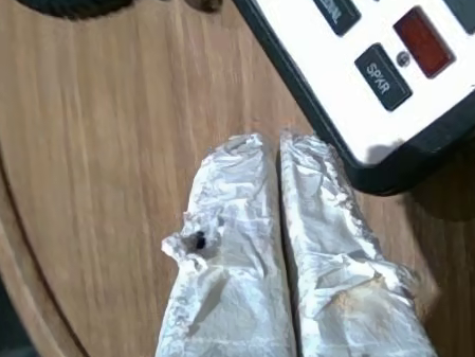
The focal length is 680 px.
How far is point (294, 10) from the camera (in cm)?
17.0
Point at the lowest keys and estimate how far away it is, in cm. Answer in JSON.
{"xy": [423, 39], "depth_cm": 14.7}
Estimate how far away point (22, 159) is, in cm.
29.5
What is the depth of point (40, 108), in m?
0.285
